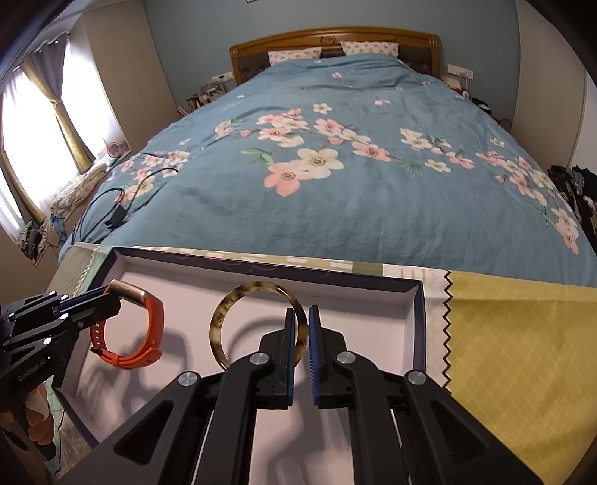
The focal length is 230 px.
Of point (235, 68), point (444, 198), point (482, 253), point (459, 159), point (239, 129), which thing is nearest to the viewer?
point (482, 253)

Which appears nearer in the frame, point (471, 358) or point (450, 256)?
point (471, 358)

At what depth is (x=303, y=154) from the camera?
0.406 m

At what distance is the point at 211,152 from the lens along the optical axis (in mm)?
459

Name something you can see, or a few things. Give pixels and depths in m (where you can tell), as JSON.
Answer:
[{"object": "box", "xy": [418, 321], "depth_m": 0.116}, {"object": "tortoiseshell bangle", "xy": [239, 302]}]

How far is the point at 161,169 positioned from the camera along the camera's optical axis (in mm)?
645

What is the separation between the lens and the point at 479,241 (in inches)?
10.10

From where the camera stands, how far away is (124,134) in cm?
150.8

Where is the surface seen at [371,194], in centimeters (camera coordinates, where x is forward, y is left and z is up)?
(32.8, -10.9, 9.8)

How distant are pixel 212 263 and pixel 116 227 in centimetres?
56.8

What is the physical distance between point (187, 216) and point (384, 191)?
332mm

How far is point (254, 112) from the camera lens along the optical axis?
60.2cm

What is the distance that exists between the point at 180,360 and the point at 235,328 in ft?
0.174

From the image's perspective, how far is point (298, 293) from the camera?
0.158 m

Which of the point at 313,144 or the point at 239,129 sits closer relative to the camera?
the point at 313,144

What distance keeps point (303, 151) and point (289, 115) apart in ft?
0.788

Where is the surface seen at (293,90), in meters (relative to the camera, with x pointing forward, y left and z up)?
(0.767, 0.025, 0.696)

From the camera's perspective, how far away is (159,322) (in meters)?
0.119
